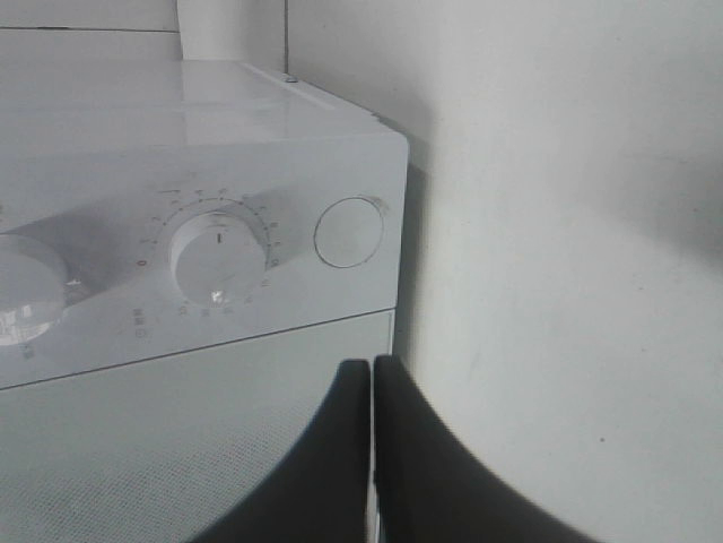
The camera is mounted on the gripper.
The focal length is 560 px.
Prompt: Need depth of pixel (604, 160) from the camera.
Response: Somewhere near 0.183 m.

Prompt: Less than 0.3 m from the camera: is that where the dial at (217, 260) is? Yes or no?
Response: Yes

